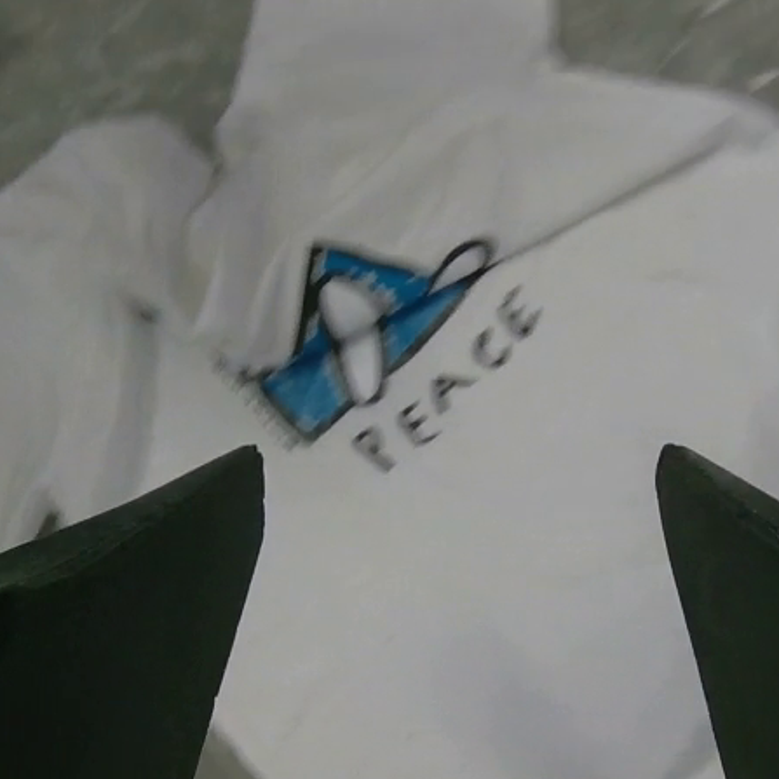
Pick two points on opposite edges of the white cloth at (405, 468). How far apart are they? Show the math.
Real span ≈ 46.1 cm
Edge pixels: (219, 728), (677, 90)
Span in pixels = √((677 − 219)² + (728 − 90)²) = 785 px
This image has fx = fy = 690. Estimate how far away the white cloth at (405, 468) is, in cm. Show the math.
Depth = focal length × real span ÷ span in pixels = 690 × 46.1 ÷ 785 = 40.5 cm
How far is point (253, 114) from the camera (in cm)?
42.3
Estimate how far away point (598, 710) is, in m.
0.377
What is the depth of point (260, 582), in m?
0.401
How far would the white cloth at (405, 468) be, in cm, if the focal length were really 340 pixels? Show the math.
Depth = focal length × real span ÷ span in pixels = 340 × 46.1 ÷ 785 = 20.0 cm
